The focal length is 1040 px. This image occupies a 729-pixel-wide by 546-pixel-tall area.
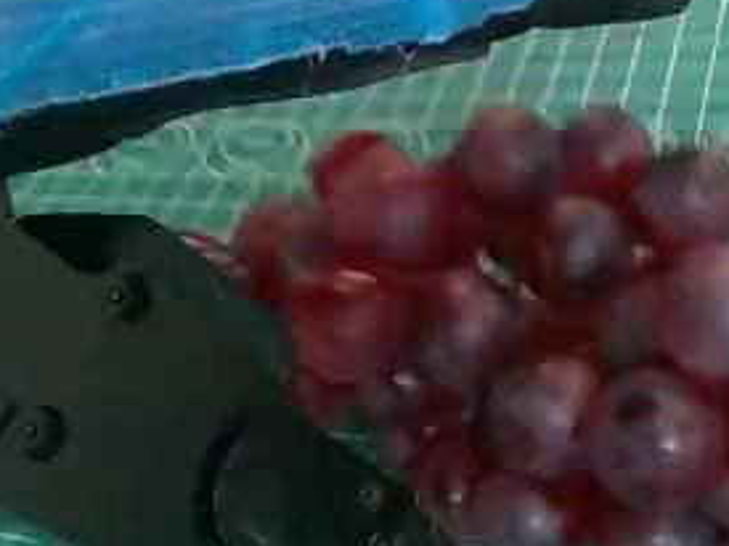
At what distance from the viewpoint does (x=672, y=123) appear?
0.231 m

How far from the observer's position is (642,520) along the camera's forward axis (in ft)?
0.439

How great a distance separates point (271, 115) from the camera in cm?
28.1

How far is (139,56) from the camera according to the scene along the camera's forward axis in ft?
0.200

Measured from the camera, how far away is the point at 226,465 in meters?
0.093

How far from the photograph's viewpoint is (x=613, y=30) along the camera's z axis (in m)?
0.262

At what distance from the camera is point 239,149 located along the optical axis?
274mm
